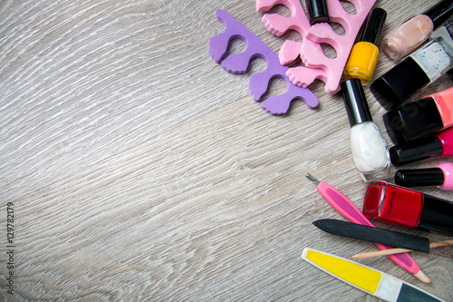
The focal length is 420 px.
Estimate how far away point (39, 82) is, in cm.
30.3
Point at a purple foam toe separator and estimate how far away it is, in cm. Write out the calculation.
Position in the image: (260, 77)
Endpoints: (216, 13), (313, 108)
Apparent size = √((313 - 216)² + (108 - 13)²) = 136 px
Physical size ≈ 9.9 cm
Distance from the camera = focal length · physical size / apparent size = 420 · 9.9 / 136 = 30.6 cm
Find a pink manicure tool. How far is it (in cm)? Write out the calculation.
Position in the image: (363, 220)
Endpoints: (308, 174), (429, 282)
Apparent size = √((429 - 308)² + (282 - 174)²) = 162 px
Physical size ≈ 11.3 cm
Distance from the camera = focal length · physical size / apparent size = 420 · 11.3 / 162 = 29.3 cm
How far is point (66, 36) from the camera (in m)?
0.31
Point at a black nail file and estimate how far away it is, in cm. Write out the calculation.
Position in the image: (374, 235)
Endpoints: (313, 222), (428, 246)
Apparent size = √((428 - 313)² + (246 - 222)²) = 117 px
Physical size ≈ 8.0 cm
Distance from the camera = focal length · physical size / apparent size = 420 · 8.0 / 117 = 28.7 cm
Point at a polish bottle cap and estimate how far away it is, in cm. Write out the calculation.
Position in the image: (399, 83)
Endpoints: (377, 99), (421, 68)
Apparent size = √((421 - 377)² + (99 - 68)²) = 54 px
Physical size ≈ 3.7 cm
Distance from the camera = focal length · physical size / apparent size = 420 · 3.7 / 54 = 28.8 cm
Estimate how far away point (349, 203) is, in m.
0.29
